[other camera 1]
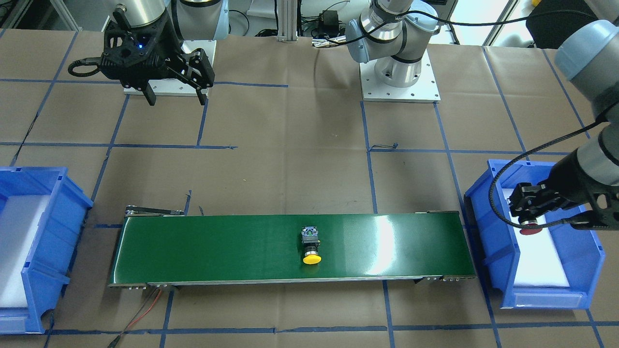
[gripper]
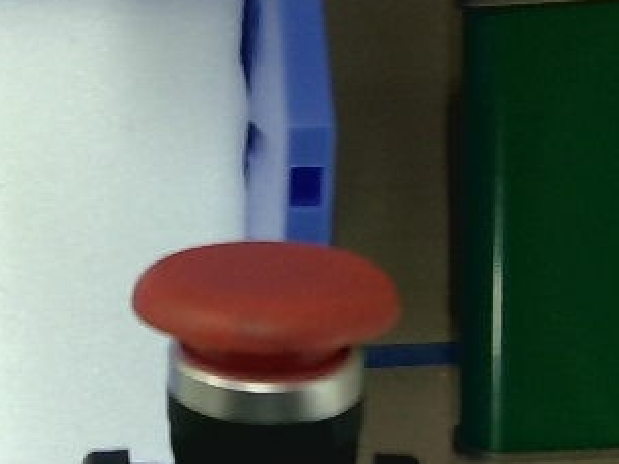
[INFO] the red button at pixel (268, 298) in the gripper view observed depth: 0.136 m.
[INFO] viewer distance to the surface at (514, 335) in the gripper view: 0.330 m.
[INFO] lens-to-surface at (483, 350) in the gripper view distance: 0.333 m.
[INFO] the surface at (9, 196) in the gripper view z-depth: 0.334 m.
